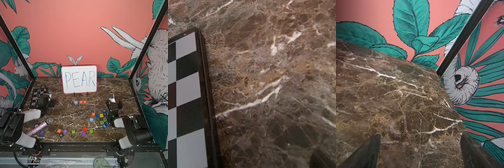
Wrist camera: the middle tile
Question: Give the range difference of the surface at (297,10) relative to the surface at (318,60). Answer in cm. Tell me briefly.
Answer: About 3.3 centimetres.

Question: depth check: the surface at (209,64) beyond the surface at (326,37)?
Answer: yep

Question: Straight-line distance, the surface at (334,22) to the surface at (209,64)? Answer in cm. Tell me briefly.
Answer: Just about 16.7 centimetres.

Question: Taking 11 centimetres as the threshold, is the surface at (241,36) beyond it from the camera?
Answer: yep

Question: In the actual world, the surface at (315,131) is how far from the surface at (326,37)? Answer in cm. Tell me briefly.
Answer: Roughly 10.0 centimetres.

